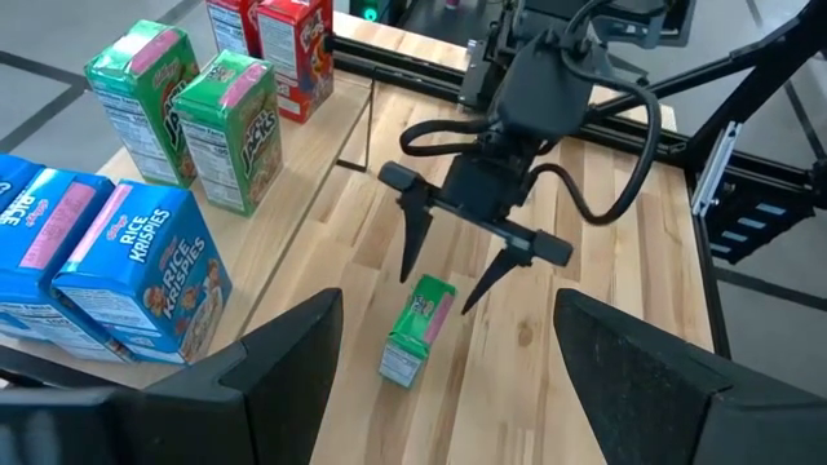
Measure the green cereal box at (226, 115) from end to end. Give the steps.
Physical size ≈ 13.2 cm
Edges: (221, 52), (235, 210)
Size in pixels = √((235 - 221)² + (210 - 52)²) = 159 px
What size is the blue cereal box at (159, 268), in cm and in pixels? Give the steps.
Physical size ≈ 9.1 cm
Edges: (115, 336), (198, 210)
Size in pixels = √((198 - 115)² + (336 - 210)²) = 151 px
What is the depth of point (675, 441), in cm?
6.4
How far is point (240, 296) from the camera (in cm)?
34.3
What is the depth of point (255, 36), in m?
0.413
